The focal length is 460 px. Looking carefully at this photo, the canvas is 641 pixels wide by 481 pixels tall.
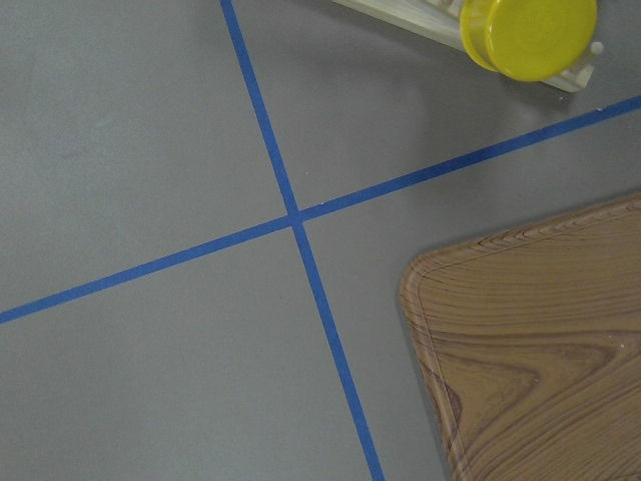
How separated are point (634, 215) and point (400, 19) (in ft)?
0.798

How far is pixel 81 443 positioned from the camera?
1.404 ft

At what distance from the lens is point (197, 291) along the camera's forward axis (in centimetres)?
41.7

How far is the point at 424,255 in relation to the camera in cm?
38.2

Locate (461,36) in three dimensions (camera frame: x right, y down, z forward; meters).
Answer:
(0.111, -0.163, 0.368)

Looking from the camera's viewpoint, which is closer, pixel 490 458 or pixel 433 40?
pixel 490 458

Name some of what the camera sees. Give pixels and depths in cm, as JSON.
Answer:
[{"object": "wooden board", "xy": [541, 351], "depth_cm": 36.5}]

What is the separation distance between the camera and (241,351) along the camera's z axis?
0.411 meters

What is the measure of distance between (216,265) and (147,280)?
6.6 centimetres

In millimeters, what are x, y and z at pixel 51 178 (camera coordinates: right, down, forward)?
(-253, -60, 436)

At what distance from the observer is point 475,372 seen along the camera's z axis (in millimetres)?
371

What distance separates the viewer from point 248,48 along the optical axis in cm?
41.5

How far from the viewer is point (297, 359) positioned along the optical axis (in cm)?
40.4

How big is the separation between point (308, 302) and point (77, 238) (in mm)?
224

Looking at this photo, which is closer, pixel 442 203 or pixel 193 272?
pixel 442 203

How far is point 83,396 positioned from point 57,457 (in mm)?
64

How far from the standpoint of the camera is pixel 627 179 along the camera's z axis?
1.225ft
